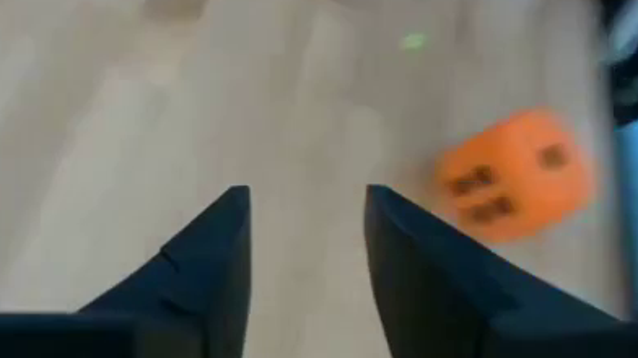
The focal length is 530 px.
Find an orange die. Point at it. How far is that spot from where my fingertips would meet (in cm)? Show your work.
Where the fingertips would meet: pixel (302, 210), depth ~ 11.0 cm
Orange die: pixel (515, 176), depth ~ 38.3 cm
Ahead = object depth - fingertip depth = 38.3 - 11.0 = 27.3 cm
Right of the fingertips ~ 18.1 cm
Down from the fingertips ~ 2.4 cm
Total distance = sqrt(ahead**2 + right**2 + down**2) = sqrt(27.3**2 + 18.1**2 + 2.4**2) = 32.8 cm
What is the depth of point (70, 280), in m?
0.336
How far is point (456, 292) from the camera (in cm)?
6.6
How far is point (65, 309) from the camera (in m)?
0.328
